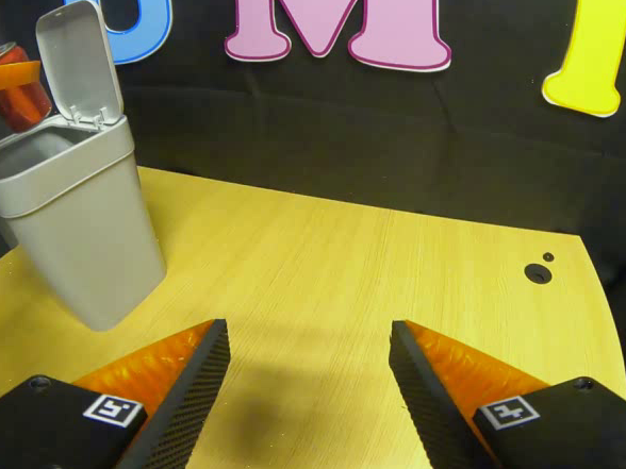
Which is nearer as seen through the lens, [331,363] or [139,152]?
[331,363]

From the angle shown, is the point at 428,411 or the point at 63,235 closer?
the point at 428,411

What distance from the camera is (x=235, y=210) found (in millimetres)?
705

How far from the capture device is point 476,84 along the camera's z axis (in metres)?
0.440

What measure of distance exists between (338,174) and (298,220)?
13.0 centimetres

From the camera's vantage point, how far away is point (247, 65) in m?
0.514

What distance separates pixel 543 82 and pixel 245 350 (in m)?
0.640

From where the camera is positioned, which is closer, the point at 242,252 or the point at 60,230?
the point at 60,230

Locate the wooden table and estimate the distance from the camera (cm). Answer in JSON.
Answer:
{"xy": [360, 269], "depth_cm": 57.6}

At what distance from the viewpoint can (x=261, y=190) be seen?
76.2cm

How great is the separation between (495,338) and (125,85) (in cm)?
89.5

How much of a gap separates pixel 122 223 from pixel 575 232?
0.872m

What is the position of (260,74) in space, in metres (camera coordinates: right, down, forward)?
(-0.091, -0.312, 0.526)

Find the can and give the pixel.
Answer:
(18, 103)

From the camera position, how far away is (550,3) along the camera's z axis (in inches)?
11.35

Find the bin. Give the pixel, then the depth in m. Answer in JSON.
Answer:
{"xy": [82, 225], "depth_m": 0.354}

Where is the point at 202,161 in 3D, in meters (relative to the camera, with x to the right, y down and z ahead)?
(-0.253, -0.187, 0.735)

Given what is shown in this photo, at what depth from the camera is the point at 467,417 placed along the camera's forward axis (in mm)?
80

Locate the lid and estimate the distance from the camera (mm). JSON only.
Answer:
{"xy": [79, 62], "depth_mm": 332}

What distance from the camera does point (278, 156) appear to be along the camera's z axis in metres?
0.671

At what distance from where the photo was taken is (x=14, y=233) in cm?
29.0
